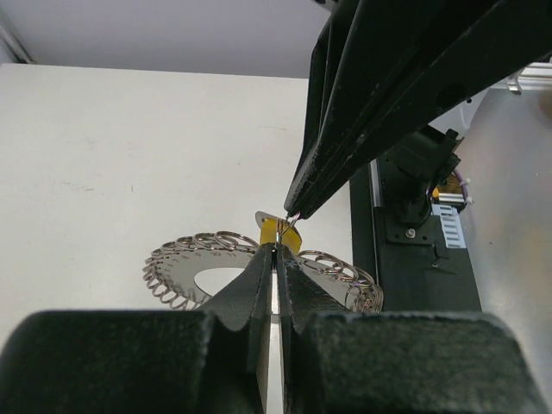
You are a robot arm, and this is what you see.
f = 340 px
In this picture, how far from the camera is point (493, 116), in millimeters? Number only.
623
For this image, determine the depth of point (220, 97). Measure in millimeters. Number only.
642
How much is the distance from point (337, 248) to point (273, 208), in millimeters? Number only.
115
